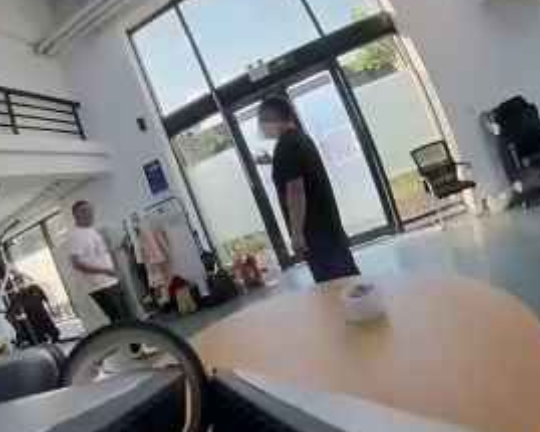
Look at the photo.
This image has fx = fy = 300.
1. Point (211,119) — depth?
~4.29 m.
2. what depth is point (342,175) at
~4.21 m.
3. depth of point (163,203) relative to point (259,364), how much more
~3.47 m.
4. Tell me the distance from the camera to point (207,49).
~4.16 m.
